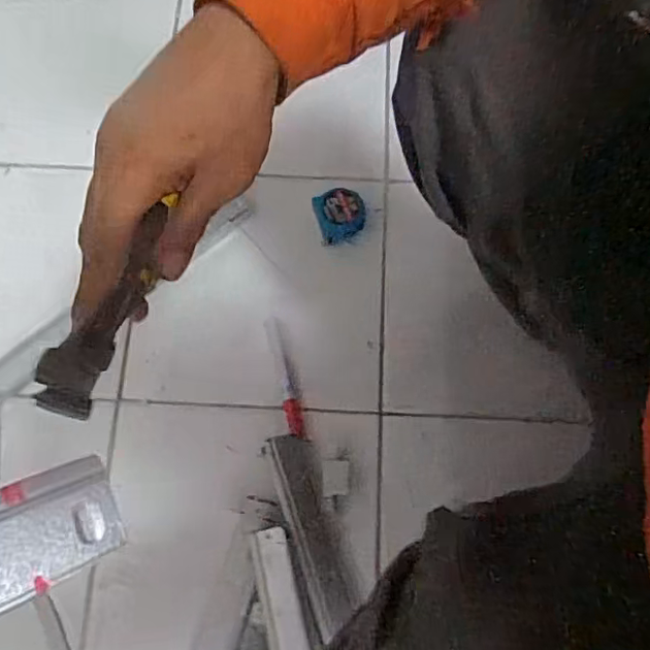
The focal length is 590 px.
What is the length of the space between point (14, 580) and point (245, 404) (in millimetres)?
481

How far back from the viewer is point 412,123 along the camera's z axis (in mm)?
371

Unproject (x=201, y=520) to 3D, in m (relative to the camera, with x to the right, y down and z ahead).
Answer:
(-0.131, 0.208, 0.630)

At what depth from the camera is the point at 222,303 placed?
2.297 feet

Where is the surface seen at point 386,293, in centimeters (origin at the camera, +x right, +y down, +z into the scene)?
(7.4, -3.8, 71.9)

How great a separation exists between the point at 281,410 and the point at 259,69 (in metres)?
0.45

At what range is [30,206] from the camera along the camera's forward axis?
74.2 centimetres

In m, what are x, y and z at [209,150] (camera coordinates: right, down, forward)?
(-0.052, -0.079, 0.269)

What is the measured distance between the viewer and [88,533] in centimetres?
21.5

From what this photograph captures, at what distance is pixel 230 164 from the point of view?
27.9 centimetres

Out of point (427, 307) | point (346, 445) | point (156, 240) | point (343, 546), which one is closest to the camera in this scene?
point (156, 240)

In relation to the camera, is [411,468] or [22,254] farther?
[22,254]

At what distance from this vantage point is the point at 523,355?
0.69m

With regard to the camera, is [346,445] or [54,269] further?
[54,269]

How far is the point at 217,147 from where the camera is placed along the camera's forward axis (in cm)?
27.0

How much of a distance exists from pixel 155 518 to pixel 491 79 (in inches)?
20.68

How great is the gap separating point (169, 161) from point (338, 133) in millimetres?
503

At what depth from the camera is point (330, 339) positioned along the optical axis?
699 millimetres

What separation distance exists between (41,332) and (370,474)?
41.3 centimetres

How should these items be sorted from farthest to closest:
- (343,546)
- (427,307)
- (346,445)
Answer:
(427,307)
(346,445)
(343,546)

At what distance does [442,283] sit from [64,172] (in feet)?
1.64

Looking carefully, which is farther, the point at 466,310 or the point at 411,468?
the point at 466,310

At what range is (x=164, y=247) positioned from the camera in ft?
0.94
